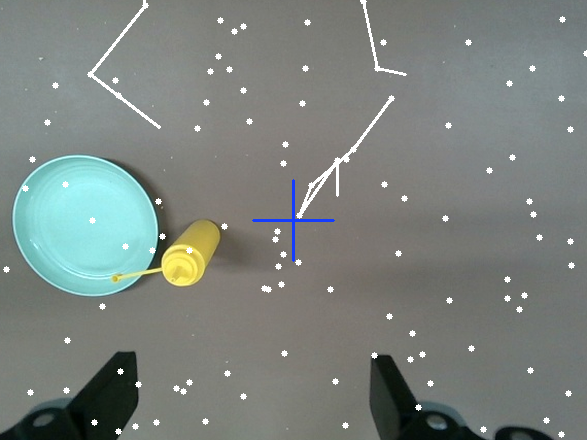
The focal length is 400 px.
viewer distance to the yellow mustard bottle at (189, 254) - 42.8 centimetres
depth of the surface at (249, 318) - 59.7 centimetres
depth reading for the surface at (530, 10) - 51.9 centimetres
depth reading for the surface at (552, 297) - 60.3 centimetres
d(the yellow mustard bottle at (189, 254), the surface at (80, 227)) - 23.0 centimetres
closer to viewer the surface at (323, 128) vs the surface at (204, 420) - the surface at (323, 128)
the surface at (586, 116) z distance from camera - 54.9 centimetres
